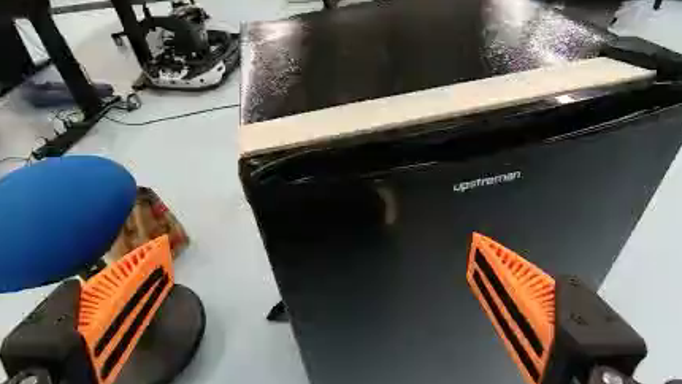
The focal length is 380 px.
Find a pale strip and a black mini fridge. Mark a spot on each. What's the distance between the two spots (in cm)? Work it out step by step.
Pale strip: at (440, 103), depth: about 37.9 cm
Black mini fridge: at (413, 122), depth: about 36.1 cm
Offset across the image: about 3.8 cm
Depth offset = 37.9 - 36.1 = 1.8 cm
Distance = sqrt(offset across the image^2 + depth offset^2) = sqrt(3.8^2 + 1.8^2) = 4.2 cm
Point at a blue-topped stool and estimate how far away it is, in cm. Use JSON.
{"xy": [42, 226], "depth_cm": 61.8}
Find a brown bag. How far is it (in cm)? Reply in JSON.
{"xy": [151, 219], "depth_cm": 115.7}
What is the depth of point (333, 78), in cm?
44.8
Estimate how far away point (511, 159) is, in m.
0.364
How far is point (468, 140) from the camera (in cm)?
35.5
